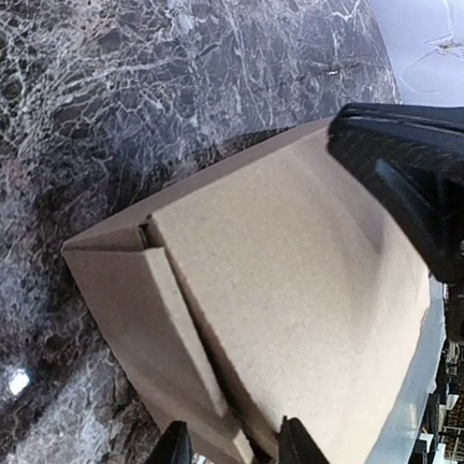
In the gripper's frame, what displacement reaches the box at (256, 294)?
Right 5 mm, up 33 mm, forward 22 mm.
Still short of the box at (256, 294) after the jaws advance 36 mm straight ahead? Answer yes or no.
No.
